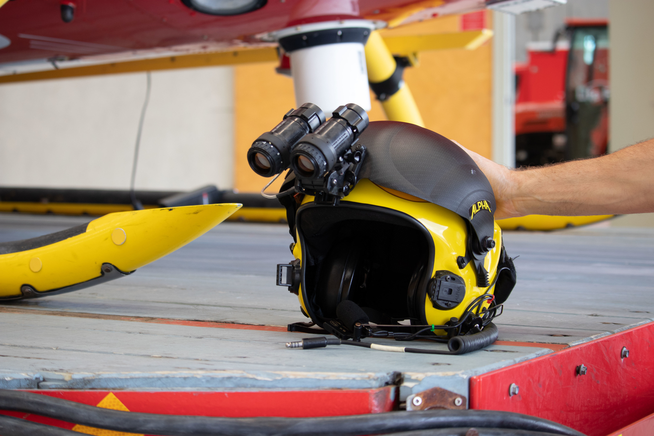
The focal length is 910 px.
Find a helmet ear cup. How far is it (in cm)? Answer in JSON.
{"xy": [338, 276], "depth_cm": 111.8}
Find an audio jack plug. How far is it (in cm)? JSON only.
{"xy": [313, 342], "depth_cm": 104.2}
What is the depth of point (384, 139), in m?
1.06
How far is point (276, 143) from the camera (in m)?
1.02
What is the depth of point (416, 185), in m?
1.04
